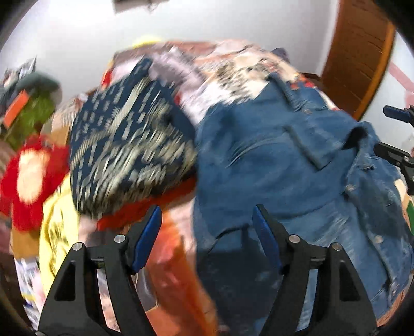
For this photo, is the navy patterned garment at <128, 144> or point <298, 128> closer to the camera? The navy patterned garment at <128, 144>
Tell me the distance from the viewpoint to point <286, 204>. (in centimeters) 17.6cm
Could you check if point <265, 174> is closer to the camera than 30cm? Yep
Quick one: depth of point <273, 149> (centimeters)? 21.0cm
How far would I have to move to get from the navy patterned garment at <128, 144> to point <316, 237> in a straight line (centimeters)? 25.5cm
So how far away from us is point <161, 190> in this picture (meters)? 0.216m
